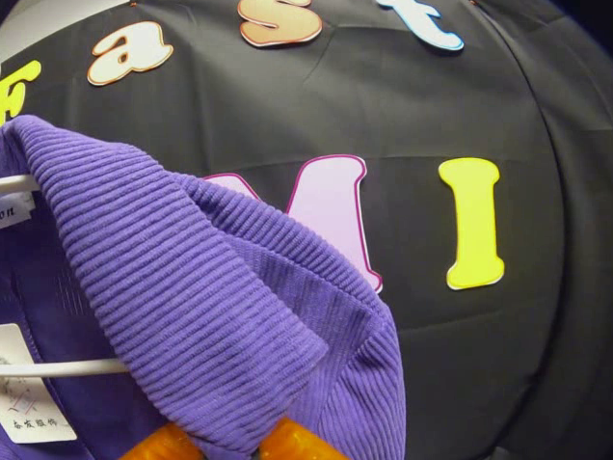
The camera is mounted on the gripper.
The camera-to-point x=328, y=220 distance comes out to 538 millimetres.
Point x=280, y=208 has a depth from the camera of 537 millimetres.
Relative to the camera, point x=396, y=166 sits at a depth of 557 millimetres.
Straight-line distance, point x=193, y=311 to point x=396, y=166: 544 millimetres.
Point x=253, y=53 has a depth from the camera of 561 millimetres.
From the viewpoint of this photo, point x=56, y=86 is 524 millimetres away.
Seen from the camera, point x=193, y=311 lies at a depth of 80 millimetres.
